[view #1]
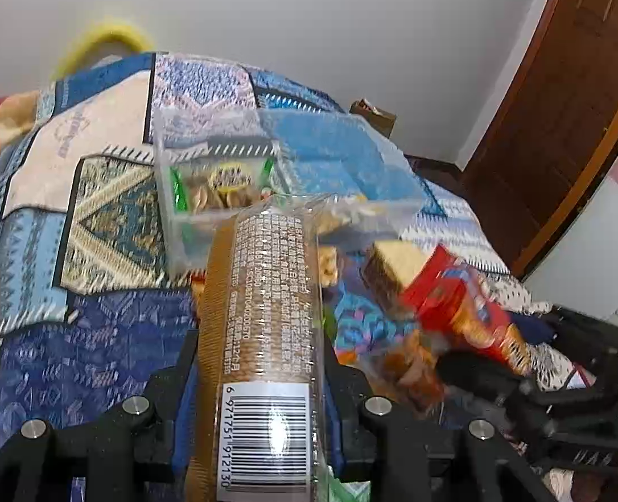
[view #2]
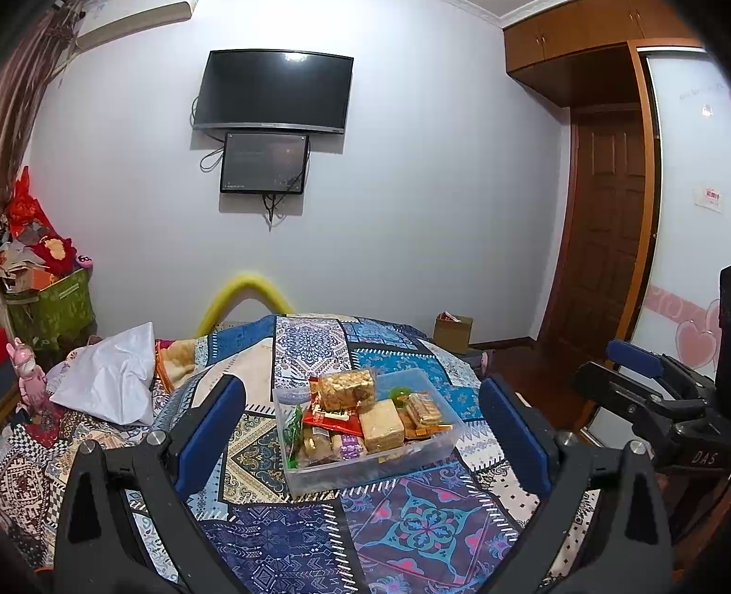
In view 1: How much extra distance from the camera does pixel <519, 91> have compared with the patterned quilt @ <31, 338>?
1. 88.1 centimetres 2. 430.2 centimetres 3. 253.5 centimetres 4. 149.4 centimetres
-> 4.
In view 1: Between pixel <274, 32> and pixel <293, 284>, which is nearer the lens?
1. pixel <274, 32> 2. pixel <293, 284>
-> 2.
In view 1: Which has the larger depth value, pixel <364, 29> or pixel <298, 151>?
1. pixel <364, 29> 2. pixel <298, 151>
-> 1.
